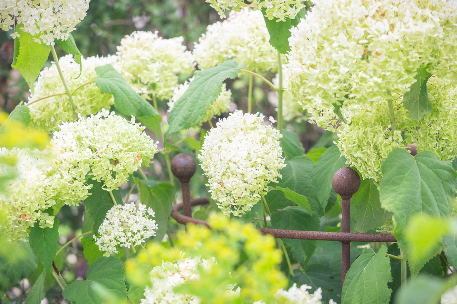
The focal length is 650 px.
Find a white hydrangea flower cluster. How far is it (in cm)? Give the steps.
Position in the image: (241, 160)
Edge pixels: (227, 214), (250, 114)
Size in pixels = √((250 − 227)² + (214 − 114)²) = 103 px
Real size ≈ 14.5 cm
Depth = focal length × real size ÷ size in pixels = 650 × 14.5 ÷ 103 = 91.5 cm
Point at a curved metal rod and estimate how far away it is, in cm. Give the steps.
Position in the image: (290, 232)
Edge pixels: (171, 212), (394, 242)
Size in pixels = √((394 − 171)² + (242 − 212)²) = 225 px
Real size ≈ 30.1 cm
Depth = focal length × real size ÷ size in pixels = 650 × 30.1 ÷ 225 = 87.0 cm
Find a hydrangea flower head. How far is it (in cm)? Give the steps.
Position in the image: (106, 146)
Edge pixels: (54, 134), (152, 157)
Size in pixels = √((152 − 54)² + (157 − 134)²) = 101 px
Real size ≈ 14.9 cm
Depth = focal length × real size ÷ size in pixels = 650 × 14.9 ÷ 101 = 95.9 cm
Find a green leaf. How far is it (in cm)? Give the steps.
Position in the image: (200, 95)
Edge pixels: (166, 133), (232, 60)
Size in pixels = √((232 − 166)² + (133 − 60)²) = 98 px
Real size ≈ 15.9 cm
Depth = focal length × real size ÷ size in pixels = 650 × 15.9 ÷ 98 = 105.5 cm
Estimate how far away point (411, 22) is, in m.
0.77
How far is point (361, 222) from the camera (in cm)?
90.5
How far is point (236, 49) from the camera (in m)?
1.20
